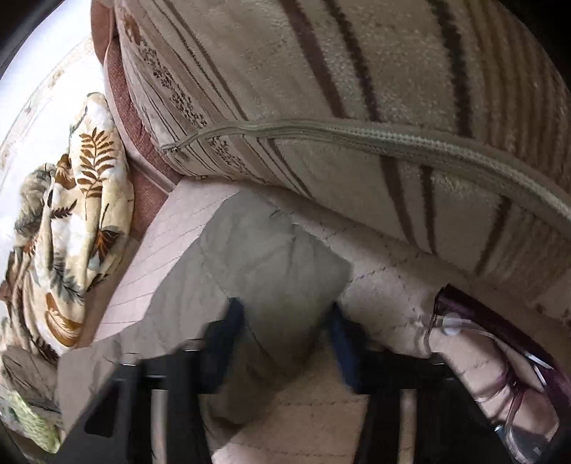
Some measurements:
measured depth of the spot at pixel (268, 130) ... 9.8 cm
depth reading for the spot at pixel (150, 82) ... 14.5 cm
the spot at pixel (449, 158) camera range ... 4.1 cm
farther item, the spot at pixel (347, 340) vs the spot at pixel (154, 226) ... the spot at pixel (154, 226)
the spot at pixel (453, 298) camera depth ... 7.7 cm
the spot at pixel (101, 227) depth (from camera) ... 27.1 cm
